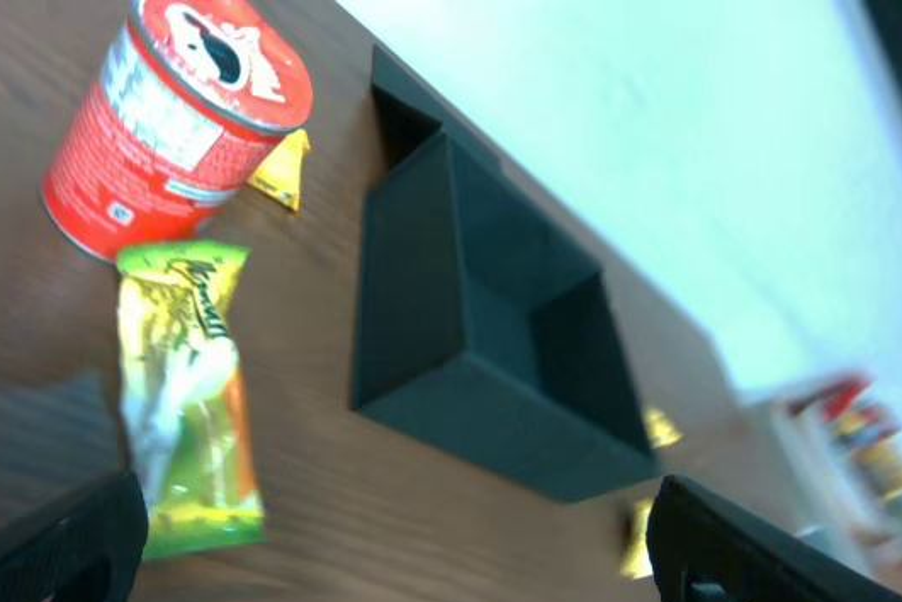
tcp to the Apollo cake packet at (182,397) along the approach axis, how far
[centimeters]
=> The Apollo cake packet at (182,397) is 9.6 cm ahead.
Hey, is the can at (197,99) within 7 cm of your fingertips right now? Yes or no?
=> no
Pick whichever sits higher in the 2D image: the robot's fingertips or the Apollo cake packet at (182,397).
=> The Apollo cake packet at (182,397) is higher in the 2D image.
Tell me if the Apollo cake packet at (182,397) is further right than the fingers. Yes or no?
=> no
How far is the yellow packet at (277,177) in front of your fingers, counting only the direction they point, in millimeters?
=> The yellow packet at (277,177) is 254 mm ahead.
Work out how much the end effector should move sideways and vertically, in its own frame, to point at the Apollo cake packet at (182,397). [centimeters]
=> In the gripper's frame, pointing the fingers straight at the Apollo cake packet at (182,397) calls for a shift of 7.6 cm left and 4.6 cm down.
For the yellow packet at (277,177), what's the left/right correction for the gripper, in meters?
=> Roughly 0.068 m left for the yellow packet at (277,177).
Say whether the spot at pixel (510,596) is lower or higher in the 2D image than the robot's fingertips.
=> In the 2D image, the spot at pixel (510,596) appears lower than the robot's fingertips.
